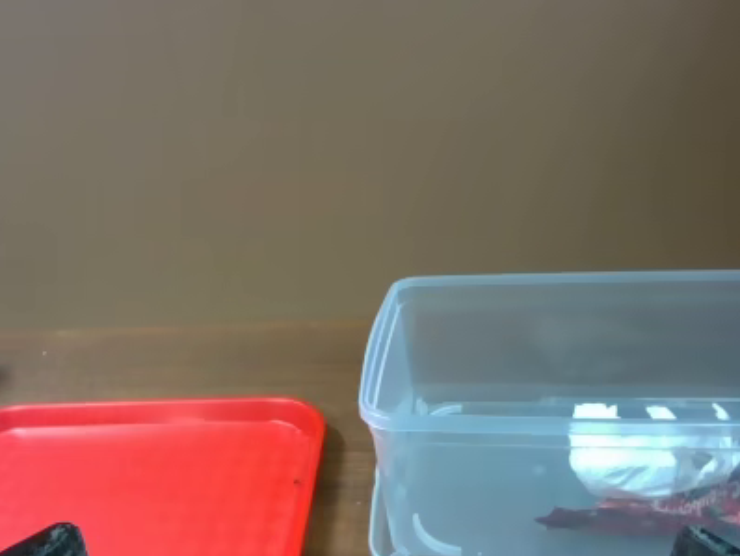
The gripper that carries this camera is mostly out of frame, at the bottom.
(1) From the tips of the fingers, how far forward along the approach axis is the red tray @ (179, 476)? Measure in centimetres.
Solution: 26.9 centimetres.
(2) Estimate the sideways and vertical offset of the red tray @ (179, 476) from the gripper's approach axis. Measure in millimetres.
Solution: Left by 141 millimetres, down by 196 millimetres.
